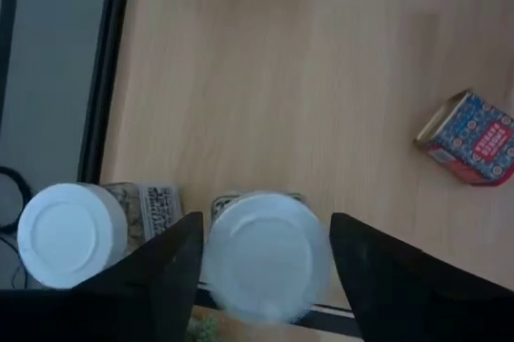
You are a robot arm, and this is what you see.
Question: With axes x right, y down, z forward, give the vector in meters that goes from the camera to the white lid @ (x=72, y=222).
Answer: (-0.069, 0.020, 0.125)

